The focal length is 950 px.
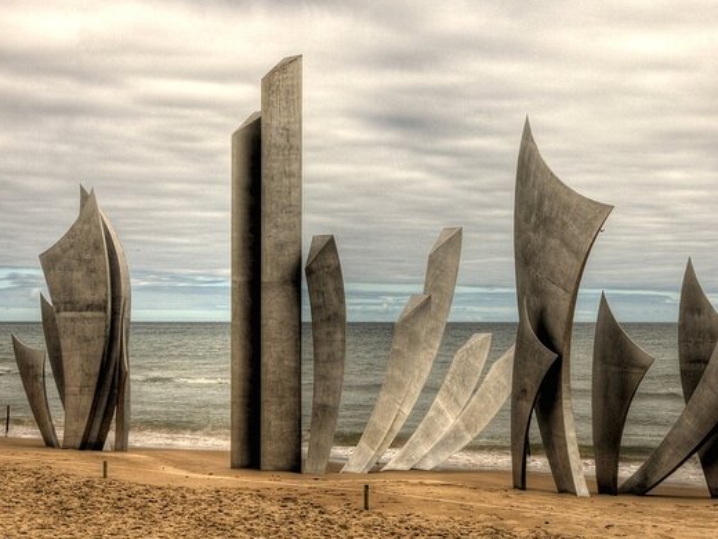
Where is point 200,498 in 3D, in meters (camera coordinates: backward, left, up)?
(-11.08, 1.83, -2.65)

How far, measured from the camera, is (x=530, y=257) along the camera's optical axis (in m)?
12.4

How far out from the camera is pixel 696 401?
40.2 feet

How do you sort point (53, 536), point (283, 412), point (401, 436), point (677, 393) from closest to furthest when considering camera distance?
point (53, 536), point (283, 412), point (401, 436), point (677, 393)

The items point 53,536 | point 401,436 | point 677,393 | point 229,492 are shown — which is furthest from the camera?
point 677,393

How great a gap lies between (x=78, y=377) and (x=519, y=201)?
7665 mm

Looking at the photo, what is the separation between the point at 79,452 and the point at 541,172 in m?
8.51

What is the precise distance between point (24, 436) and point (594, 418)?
550 inches

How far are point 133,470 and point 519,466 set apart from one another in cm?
532

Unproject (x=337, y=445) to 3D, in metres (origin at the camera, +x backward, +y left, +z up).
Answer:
(-20.91, 0.47, -3.87)

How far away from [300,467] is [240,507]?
3392 millimetres

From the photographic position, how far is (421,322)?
15.0 meters

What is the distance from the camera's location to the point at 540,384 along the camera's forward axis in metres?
12.1

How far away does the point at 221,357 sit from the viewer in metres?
61.1

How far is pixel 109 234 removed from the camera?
15.6m

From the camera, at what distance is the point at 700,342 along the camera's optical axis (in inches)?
503

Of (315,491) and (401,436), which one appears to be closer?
(315,491)

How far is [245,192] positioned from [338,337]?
8.68 feet

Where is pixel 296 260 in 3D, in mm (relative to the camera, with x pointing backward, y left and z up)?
(-13895, 912, 130)

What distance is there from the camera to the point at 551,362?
38.9ft

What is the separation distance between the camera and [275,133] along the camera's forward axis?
13844 mm

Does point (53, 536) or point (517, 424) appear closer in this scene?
point (53, 536)

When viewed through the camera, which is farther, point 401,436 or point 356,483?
point 401,436
